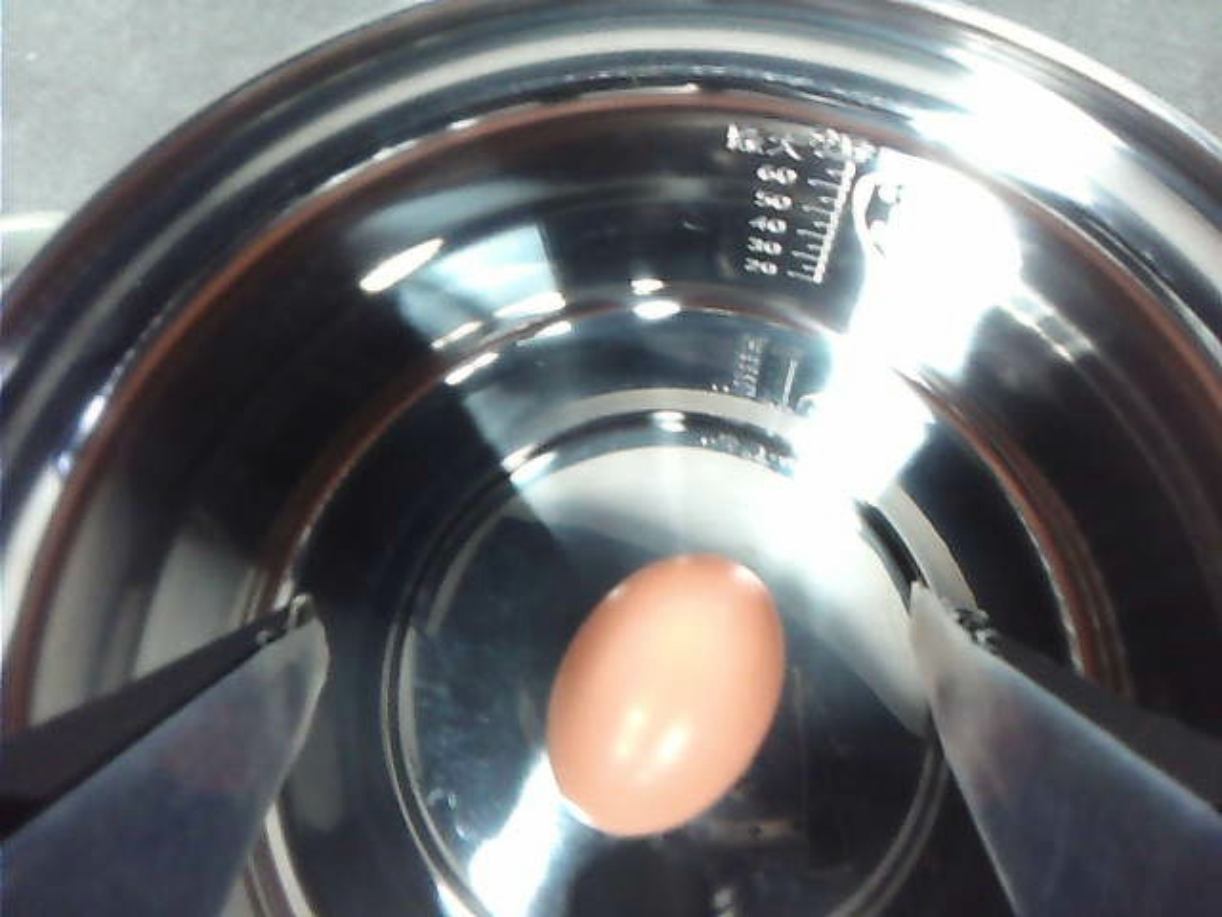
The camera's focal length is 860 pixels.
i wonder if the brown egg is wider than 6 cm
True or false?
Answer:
False
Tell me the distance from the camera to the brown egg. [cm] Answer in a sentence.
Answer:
I'd estimate 16.2 cm.
